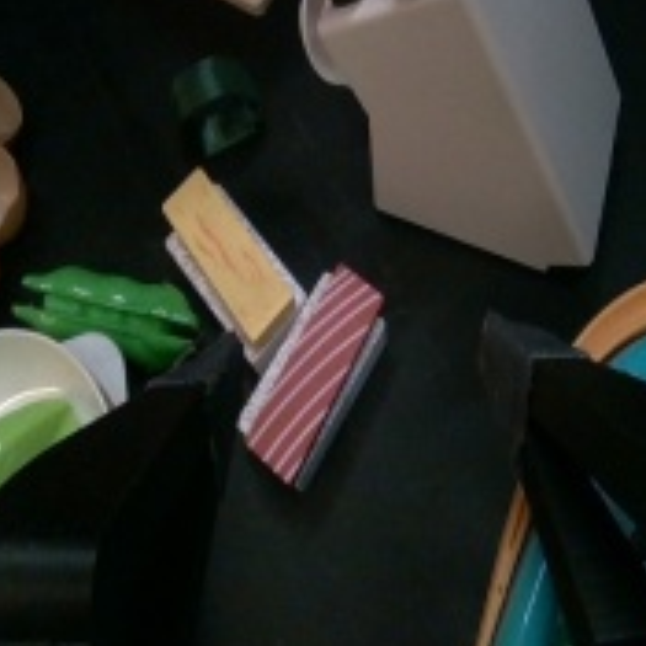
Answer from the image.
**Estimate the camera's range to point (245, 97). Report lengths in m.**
0.296 meters.

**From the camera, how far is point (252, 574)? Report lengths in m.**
0.249 meters.

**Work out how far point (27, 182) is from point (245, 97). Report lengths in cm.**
12.9 centimeters.

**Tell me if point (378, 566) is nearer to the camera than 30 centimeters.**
Yes.

